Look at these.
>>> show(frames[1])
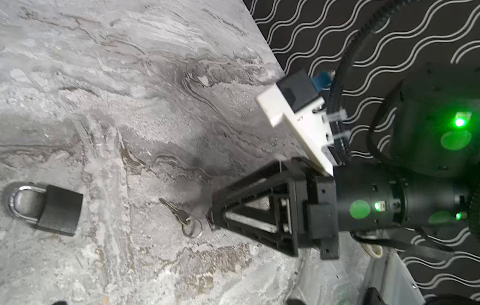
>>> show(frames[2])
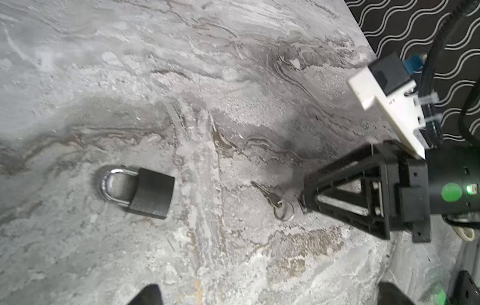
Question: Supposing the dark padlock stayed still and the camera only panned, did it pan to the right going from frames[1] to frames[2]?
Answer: no

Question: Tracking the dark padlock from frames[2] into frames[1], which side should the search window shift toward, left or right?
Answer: left

